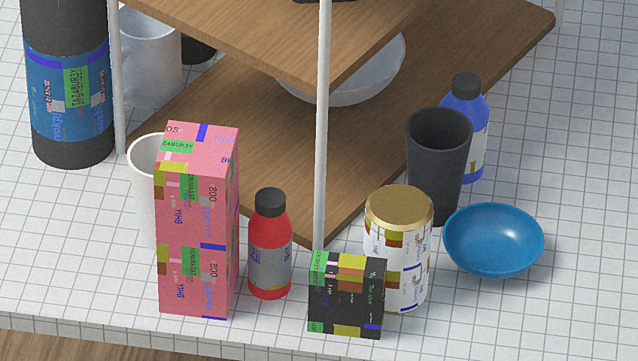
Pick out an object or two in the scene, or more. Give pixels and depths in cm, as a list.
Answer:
- mug (149, 59): 229.7 cm
- cup (438, 156): 213.8 cm

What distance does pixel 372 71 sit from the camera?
2364 millimetres

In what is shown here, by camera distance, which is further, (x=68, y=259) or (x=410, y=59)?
(x=410, y=59)

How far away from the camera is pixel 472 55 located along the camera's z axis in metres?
2.402

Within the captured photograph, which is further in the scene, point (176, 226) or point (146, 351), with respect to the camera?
point (146, 351)

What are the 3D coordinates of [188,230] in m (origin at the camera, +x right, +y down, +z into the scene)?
(-0.124, 0.047, 2.036)

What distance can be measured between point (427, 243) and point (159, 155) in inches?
10.89

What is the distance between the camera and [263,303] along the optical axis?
2133 millimetres

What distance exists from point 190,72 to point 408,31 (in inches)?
9.91

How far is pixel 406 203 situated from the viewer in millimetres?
2066

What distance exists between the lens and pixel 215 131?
79.89 inches

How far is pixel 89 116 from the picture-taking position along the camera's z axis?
2.226 meters

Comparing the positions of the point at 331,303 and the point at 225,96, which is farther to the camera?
the point at 225,96

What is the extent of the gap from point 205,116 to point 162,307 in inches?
11.05

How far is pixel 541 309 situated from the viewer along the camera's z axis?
213.6 cm

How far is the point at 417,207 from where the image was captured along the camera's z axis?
206.3cm

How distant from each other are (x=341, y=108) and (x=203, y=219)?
35.3cm

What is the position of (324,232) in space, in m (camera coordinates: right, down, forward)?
(0.006, 0.052, 2.190)
